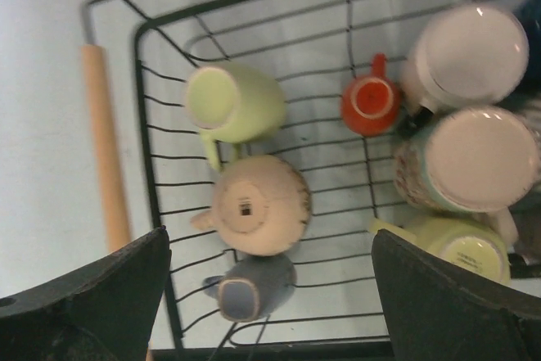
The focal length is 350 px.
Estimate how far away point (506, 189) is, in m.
0.243
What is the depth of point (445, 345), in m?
0.087
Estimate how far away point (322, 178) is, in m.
0.424
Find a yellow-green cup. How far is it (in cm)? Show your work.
Location: (233, 94)
Edge pixels: (214, 63), (253, 140)
Size in the image = √((253 − 214)² + (140 − 63)²) = 86 px
Physical size ≈ 8.1 cm
Depth = focal length × physical size ÷ size in the image = 350 × 8.1 ÷ 86 = 33.0 cm
